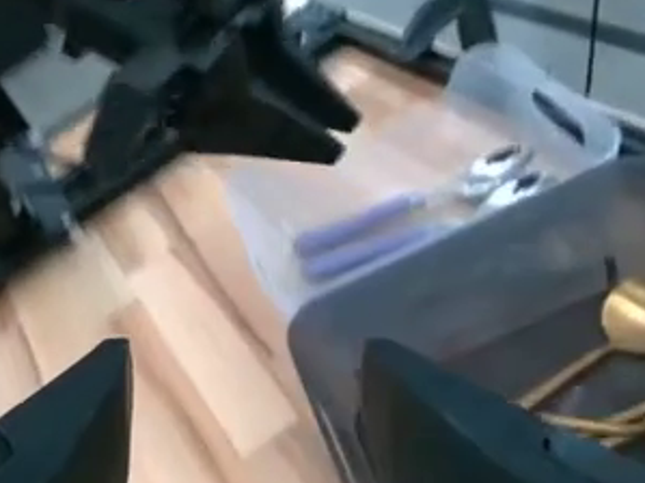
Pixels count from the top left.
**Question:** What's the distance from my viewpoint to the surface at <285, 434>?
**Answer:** I'd estimate 406 mm.

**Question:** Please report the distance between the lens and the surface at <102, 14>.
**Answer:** The depth is 310 mm.

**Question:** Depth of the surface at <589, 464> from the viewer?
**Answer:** About 73 mm.

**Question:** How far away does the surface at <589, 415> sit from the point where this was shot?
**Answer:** Close to 366 mm.

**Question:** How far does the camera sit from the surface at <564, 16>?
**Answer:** The camera is 2076 mm from the surface at <564, 16>.

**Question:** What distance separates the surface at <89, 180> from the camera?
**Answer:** I'd say 640 mm.

